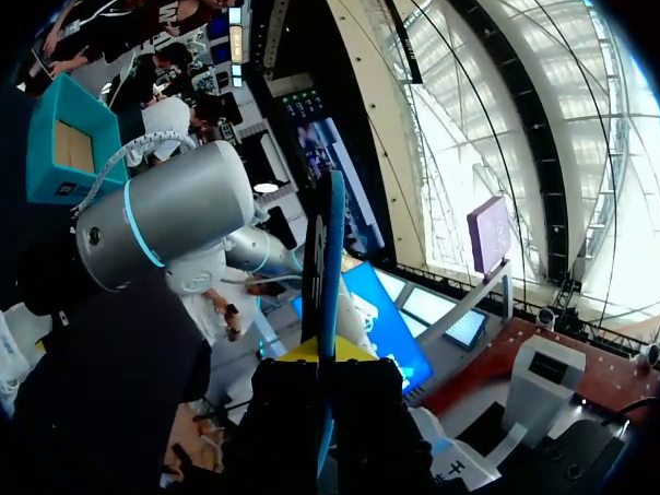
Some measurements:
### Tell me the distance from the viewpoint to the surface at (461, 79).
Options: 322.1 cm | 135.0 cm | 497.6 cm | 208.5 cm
322.1 cm

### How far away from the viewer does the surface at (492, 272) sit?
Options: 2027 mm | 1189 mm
2027 mm

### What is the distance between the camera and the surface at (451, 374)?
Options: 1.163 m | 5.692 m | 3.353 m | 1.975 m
1.975 m

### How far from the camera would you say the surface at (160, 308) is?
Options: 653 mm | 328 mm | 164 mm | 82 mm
653 mm

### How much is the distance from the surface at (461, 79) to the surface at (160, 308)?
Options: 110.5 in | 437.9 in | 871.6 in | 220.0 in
220.0 in

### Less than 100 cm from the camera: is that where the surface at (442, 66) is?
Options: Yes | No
No

